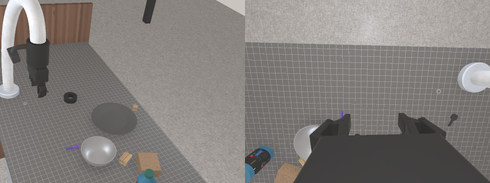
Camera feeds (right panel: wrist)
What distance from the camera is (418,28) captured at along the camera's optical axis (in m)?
1.162

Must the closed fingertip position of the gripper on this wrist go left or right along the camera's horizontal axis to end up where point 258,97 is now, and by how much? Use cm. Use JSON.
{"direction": "left", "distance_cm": 35.4}

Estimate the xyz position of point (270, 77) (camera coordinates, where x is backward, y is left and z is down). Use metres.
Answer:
(-0.377, 0.297, -0.043)

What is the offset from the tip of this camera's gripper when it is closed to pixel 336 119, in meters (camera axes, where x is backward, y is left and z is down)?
(-0.255, 0.113, 0.058)

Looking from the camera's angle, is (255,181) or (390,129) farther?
(255,181)

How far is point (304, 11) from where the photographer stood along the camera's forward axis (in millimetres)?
1126

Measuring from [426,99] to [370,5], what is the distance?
1100 millimetres

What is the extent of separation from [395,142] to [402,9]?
134.8cm

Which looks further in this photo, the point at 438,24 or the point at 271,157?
the point at 438,24

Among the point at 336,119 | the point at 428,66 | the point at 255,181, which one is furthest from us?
the point at 255,181

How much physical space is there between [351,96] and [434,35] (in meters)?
1.186

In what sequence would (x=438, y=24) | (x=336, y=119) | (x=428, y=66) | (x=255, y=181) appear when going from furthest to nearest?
(x=438, y=24) → (x=255, y=181) → (x=336, y=119) → (x=428, y=66)

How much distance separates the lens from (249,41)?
1.178 m

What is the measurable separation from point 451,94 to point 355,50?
33.0 centimetres

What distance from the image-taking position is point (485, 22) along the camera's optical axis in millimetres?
1155

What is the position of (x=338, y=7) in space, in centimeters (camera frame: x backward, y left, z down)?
(-112.0, 26.4, -77.4)

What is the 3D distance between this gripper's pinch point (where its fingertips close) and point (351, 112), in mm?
260

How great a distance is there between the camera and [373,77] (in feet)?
1.242

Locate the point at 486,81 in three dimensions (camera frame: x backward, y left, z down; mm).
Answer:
(-309, -300, -25)

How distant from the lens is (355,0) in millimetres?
1110

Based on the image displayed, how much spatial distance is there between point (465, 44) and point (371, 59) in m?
1.307

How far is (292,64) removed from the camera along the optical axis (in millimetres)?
369

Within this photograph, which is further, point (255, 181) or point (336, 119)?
point (255, 181)

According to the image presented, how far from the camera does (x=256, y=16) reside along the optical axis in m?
1.133

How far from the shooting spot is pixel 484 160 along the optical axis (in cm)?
44.4

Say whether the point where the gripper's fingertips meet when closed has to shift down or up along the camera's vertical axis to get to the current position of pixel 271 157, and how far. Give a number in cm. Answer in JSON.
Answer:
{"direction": "down", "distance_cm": 19.8}

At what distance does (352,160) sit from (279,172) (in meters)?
0.501
